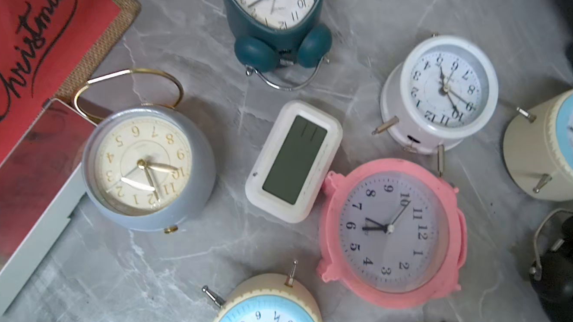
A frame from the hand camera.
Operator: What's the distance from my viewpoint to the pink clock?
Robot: Estimated at 0.229 m.
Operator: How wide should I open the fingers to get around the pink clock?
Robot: That'd be about 0.112 m.
